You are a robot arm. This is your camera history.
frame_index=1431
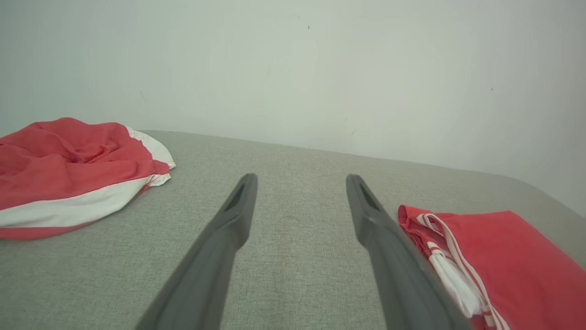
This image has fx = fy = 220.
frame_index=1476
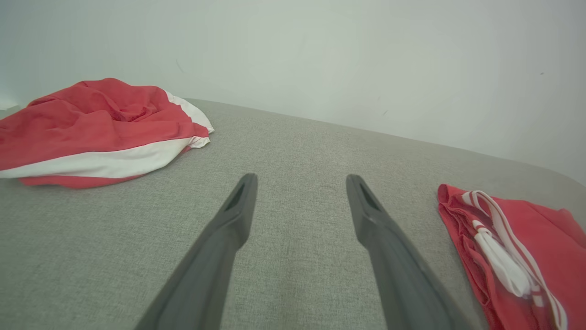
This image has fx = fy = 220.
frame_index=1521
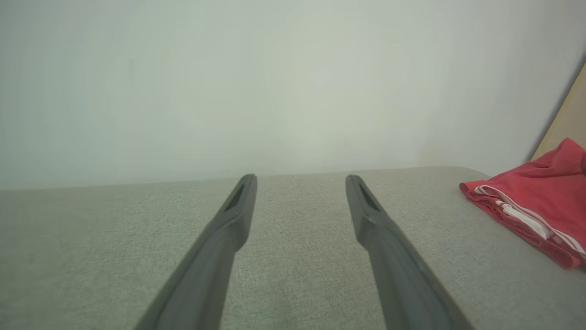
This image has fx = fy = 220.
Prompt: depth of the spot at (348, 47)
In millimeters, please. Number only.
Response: 498

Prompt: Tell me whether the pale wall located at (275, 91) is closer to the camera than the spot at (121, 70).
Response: No

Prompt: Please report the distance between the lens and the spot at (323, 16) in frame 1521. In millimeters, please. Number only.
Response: 451

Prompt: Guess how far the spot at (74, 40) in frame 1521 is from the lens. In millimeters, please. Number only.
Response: 325

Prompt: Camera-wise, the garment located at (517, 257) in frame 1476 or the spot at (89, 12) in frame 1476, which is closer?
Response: garment located at (517, 257) in frame 1476

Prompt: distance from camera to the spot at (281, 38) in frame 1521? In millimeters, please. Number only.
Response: 440

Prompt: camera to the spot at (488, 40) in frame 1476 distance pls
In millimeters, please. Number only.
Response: 540

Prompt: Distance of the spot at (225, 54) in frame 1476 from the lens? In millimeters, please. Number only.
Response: 578

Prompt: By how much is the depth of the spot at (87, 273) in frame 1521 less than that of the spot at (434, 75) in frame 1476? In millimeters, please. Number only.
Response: 432

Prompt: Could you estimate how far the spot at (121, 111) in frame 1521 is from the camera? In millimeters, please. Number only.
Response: 388

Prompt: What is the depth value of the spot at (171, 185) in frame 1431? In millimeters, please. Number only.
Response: 296

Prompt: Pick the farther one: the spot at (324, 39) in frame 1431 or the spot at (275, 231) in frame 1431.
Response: spot at (324, 39) in frame 1431

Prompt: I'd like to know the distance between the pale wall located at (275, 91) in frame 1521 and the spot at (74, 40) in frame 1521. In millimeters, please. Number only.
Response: 340

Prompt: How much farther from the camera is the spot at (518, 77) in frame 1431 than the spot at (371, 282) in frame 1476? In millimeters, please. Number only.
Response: 442

